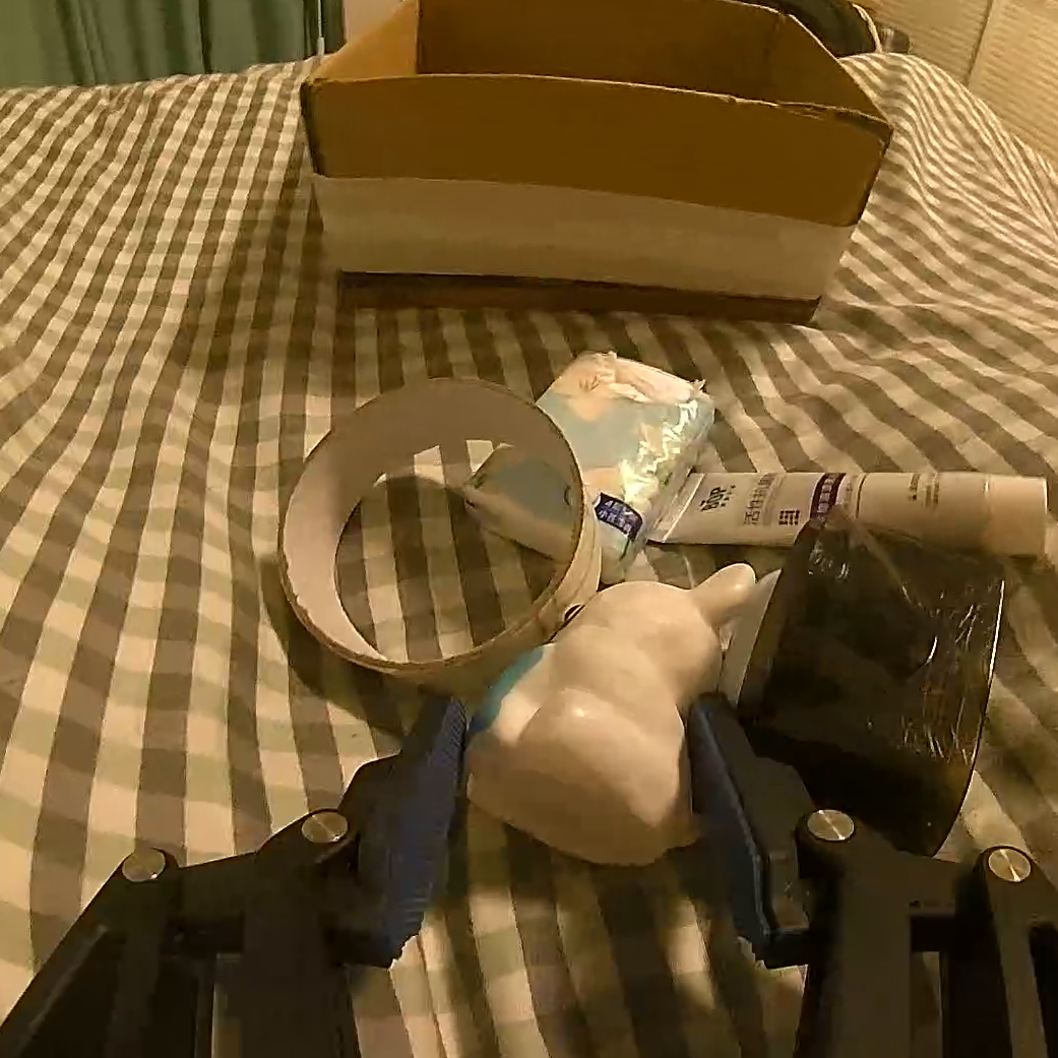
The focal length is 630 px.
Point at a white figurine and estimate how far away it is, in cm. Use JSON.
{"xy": [577, 755], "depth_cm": 10.1}
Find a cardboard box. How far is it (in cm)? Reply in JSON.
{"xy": [645, 145], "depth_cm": 18.3}
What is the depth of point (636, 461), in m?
0.181
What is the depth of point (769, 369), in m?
0.230
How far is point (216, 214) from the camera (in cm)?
25.3
